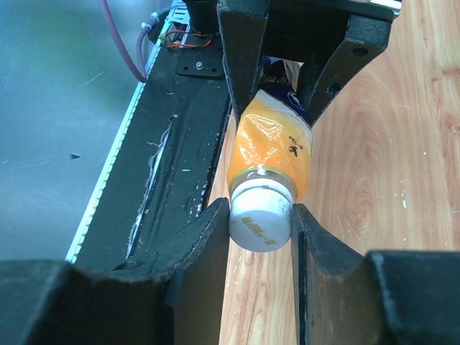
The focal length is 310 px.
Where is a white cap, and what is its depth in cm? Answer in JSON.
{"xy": [261, 198], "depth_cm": 13.8}
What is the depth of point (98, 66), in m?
0.44
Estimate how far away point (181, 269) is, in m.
0.07
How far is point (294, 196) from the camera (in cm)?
15.3
